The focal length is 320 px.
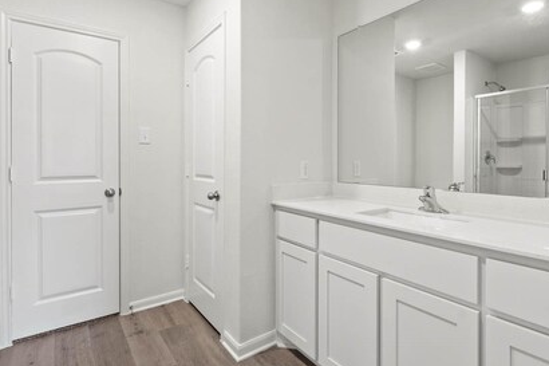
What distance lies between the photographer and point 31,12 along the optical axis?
200 cm

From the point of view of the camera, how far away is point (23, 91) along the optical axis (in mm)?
2004

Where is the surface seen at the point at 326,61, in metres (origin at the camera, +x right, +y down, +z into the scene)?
(0.37, -0.88, 2.24)

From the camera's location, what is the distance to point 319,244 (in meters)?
1.71

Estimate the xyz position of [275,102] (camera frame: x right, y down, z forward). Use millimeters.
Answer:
(5, -517, 1994)

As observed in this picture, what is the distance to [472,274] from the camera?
110 cm

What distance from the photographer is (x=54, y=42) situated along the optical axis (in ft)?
6.80

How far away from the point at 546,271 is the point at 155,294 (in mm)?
2470

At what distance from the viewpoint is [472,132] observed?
1604 millimetres

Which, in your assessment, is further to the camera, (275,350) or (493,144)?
(275,350)

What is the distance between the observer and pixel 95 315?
235 cm

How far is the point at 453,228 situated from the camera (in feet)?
4.22

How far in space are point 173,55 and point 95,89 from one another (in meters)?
0.66

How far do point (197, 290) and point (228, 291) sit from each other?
571mm

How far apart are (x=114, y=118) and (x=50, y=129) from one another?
40 centimetres

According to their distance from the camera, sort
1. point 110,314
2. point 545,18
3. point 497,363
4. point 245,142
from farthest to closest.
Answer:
point 110,314 > point 245,142 > point 545,18 > point 497,363

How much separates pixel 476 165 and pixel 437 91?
0.46 metres

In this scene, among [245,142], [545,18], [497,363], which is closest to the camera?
[497,363]

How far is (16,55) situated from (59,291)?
1560 millimetres

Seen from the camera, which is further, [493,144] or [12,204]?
[12,204]

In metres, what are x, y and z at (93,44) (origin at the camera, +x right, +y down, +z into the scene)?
(-1.29, -0.99, 2.21)

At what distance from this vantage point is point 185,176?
8.72 feet
